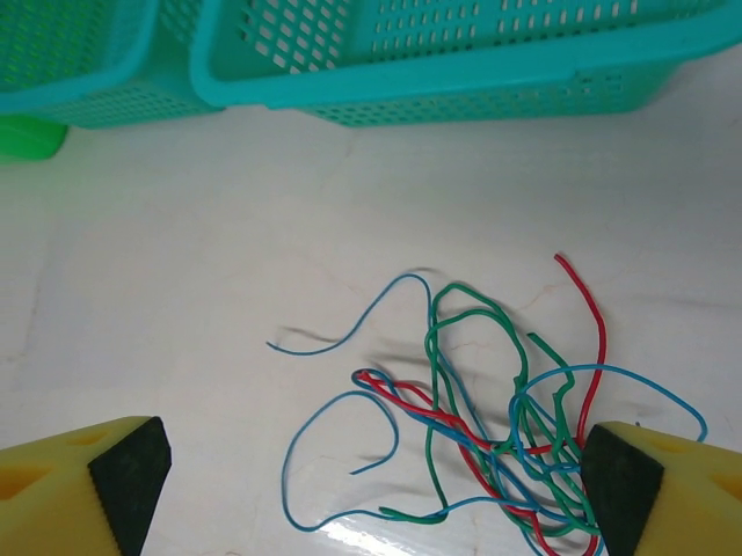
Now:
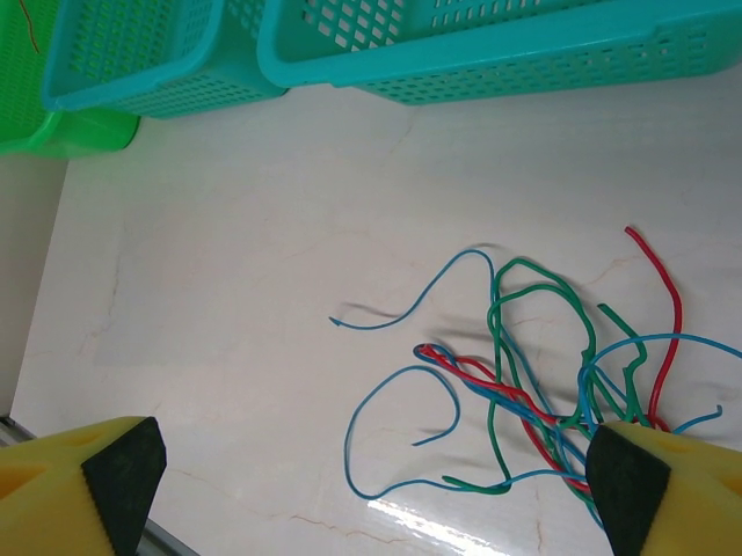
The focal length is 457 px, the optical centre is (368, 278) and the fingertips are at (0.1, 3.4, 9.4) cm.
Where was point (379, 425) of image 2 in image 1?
[318, 453]
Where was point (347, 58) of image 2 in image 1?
[283, 80]
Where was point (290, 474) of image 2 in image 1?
[225, 507]
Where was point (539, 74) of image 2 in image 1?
[473, 105]
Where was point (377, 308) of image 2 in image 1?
[316, 333]
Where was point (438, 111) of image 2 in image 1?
[378, 135]
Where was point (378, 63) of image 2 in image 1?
[315, 87]
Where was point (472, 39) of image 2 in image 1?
[409, 69]
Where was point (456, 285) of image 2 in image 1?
[394, 309]
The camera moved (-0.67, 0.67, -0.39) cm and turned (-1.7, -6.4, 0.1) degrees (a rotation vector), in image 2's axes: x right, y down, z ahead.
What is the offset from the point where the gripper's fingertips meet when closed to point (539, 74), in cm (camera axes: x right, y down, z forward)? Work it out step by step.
In image 1: (473, 105)
Lens distortion: small
Without the rotation = (473, 105) rotated by (1.7, 6.4, -0.1) degrees = (530, 83)
Shift in x = 530 - 539 = -9 px, too small to triangulate
Estimated depth ≈ 23.3 cm
Right of the camera = (x - centre x) × depth / focal length = (539 - 368) × 23.3 / 457 = 8.7 cm
Down from the camera = (y - centre y) × depth / focal length = (74 - 278) × 23.3 / 457 = -10.4 cm
Offset = (right, down, depth) - fingertips = (8.7, -10.4, 23.3) - (0.1, 3.4, 9.4) = (8.6, -13.8, 13.9) cm
Between the fingers? no
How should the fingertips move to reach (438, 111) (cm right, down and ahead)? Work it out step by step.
In image 1: (378, 135)
Lens distortion: small
Without the rotation = (378, 135) rotated by (1.7, 6.4, -0.1) degrees = (430, 119)
Shift in x = 430 - 438 = -8 px, too small to triangulate
Estimated depth ≈ 30.8 cm
Right of the camera = (x - centre x) × depth / focal length = (438 - 368) × 30.8 / 457 = 4.7 cm
Down from the camera = (y - centre y) × depth / focal length = (111 - 278) × 30.8 / 457 = -11.3 cm
Offset = (right, down, depth) - fingertips = (4.7, -11.3, 30.8) - (0.1, 3.4, 9.4) = (4.6, -14.7, 21.4) cm
Between the fingers? no
